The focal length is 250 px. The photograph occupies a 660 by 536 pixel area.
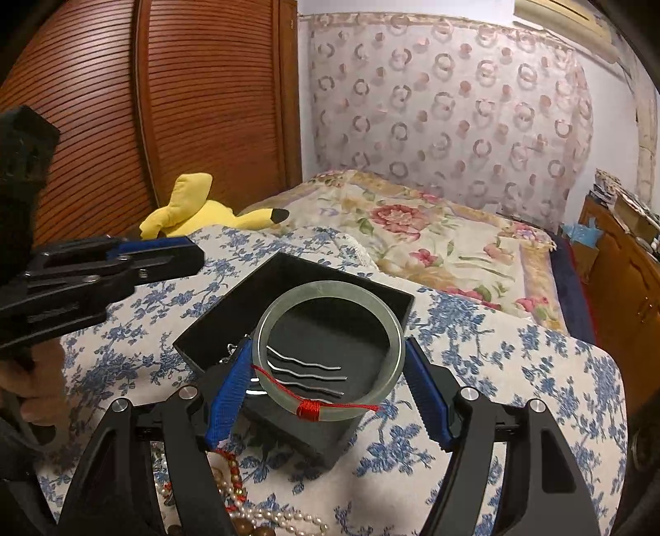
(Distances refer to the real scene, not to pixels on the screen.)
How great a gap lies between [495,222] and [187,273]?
127.8 centimetres

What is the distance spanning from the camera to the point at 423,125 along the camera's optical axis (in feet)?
5.09

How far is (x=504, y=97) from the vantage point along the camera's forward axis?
1.10m

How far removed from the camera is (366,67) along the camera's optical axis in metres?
1.45

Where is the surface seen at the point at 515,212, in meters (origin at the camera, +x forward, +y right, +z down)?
(1.514, 1.433, -0.503)

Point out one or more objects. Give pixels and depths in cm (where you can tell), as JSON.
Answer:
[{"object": "open black box", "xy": [297, 326], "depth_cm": 23.2}, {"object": "pale green bangle", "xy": [328, 284]}, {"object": "silver hair comb", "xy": [318, 377], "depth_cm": 19.0}, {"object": "blue-flowered cloth", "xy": [516, 371], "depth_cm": 17.4}]

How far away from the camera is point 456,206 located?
44.59 inches

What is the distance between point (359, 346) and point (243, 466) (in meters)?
0.14

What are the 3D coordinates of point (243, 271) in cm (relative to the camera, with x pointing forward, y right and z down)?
(30.0, -10.4, -0.8)

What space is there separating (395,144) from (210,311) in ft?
6.55

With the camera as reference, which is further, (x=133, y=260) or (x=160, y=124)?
(x=160, y=124)

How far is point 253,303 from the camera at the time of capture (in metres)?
0.21

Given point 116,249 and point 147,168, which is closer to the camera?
point 116,249

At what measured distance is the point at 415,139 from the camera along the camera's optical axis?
64.81 inches

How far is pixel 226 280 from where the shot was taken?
0.948ft

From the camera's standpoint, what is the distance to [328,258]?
314 mm

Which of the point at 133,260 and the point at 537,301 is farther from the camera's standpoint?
the point at 537,301

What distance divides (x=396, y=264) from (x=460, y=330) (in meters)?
0.54
